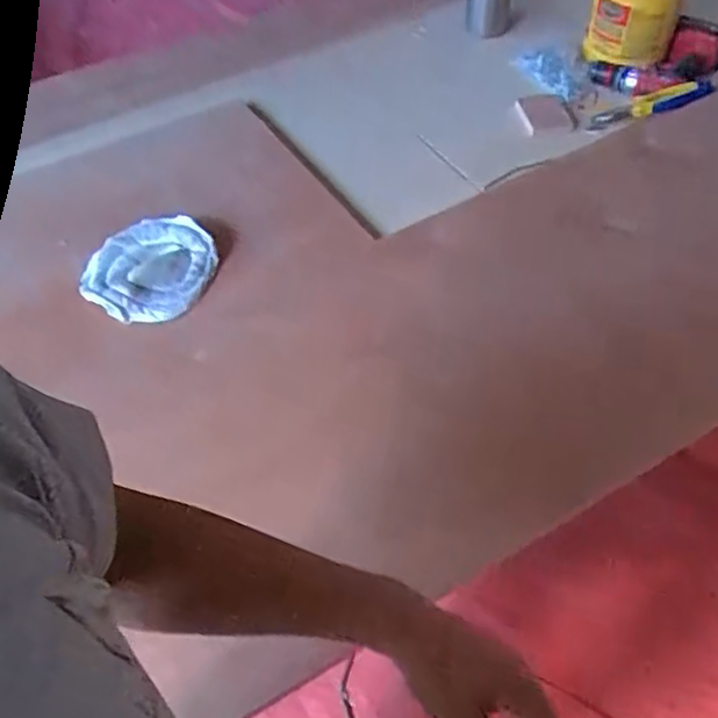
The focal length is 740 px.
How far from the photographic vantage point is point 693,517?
5.361 feet

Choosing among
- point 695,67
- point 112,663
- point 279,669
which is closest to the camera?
point 112,663

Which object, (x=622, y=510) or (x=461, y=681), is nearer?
(x=461, y=681)

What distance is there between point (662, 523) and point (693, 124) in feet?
2.98

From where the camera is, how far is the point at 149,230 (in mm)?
1087

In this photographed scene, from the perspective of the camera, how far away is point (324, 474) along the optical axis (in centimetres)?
88.0

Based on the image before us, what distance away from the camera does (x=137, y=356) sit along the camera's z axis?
3.242 ft

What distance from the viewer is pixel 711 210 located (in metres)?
1.04

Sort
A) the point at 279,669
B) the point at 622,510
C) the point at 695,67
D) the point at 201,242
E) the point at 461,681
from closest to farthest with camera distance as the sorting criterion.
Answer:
the point at 461,681, the point at 279,669, the point at 201,242, the point at 695,67, the point at 622,510

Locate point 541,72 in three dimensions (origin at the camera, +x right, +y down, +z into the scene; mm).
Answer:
(350, -548, 1407)

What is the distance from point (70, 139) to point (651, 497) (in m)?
1.41

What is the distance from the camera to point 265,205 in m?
1.25

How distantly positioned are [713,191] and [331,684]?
1140 mm

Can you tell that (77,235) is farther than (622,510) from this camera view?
No

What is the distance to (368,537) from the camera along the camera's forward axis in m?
0.86

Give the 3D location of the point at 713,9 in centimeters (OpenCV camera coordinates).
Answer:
(64.8, -63.7, 134.1)

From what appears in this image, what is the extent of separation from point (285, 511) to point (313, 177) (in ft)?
1.96

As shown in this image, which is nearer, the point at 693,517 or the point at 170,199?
the point at 170,199

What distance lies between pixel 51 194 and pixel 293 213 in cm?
45.7

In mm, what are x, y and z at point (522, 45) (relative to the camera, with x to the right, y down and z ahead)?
(320, -613, 1440)

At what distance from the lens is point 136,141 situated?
4.484ft

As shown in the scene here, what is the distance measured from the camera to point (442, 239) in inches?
43.10

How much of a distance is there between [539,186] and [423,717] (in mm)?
1003
